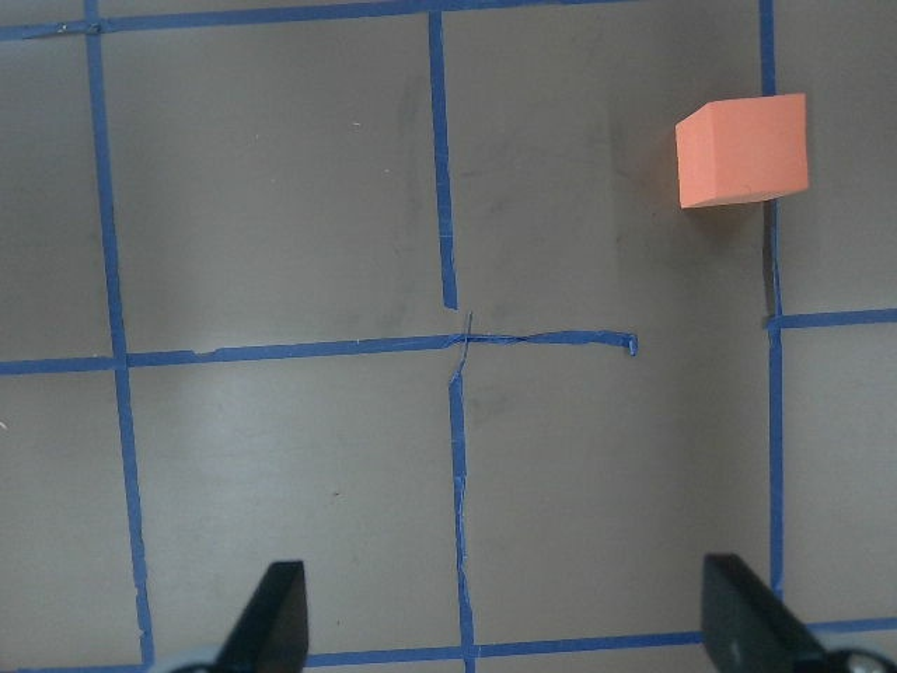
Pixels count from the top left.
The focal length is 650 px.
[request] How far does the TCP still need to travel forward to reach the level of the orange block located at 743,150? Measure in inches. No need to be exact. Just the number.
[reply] 11
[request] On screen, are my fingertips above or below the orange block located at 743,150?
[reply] below
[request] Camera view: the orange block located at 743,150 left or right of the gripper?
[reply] right
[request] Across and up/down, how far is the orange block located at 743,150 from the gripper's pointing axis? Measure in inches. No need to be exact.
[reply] right: 7, up: 6
